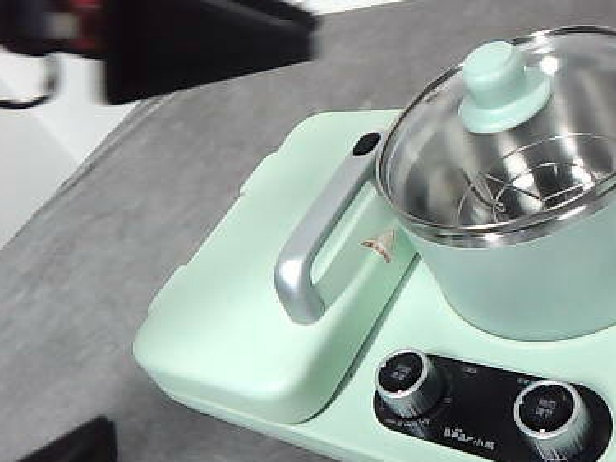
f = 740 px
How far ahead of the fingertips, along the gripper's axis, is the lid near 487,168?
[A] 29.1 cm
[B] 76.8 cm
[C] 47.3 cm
[A] 29.1 cm
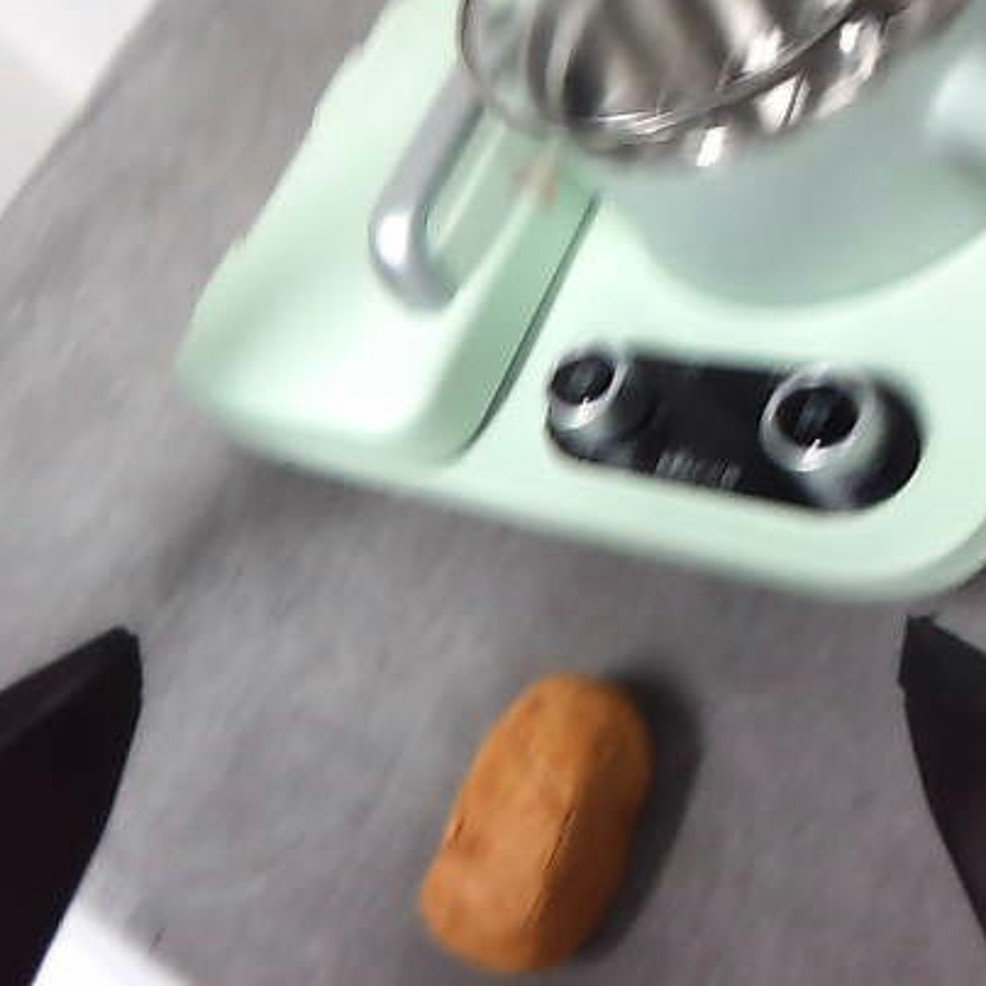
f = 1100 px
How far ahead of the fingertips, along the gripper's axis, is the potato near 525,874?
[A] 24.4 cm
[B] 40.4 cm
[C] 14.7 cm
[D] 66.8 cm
[C] 14.7 cm
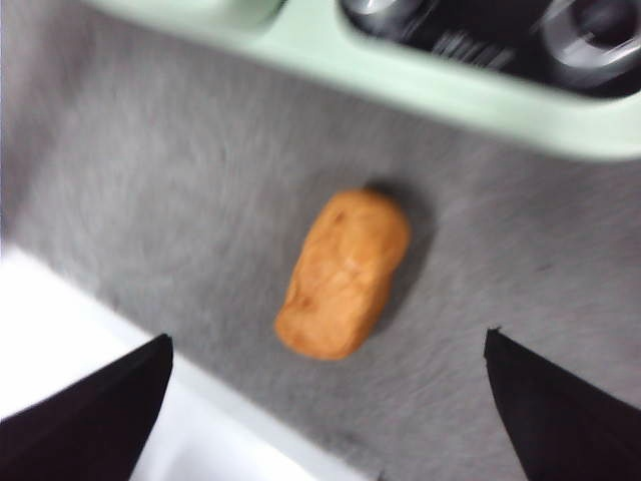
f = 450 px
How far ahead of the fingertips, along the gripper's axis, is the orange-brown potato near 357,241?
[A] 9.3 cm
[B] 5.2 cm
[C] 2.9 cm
[A] 9.3 cm
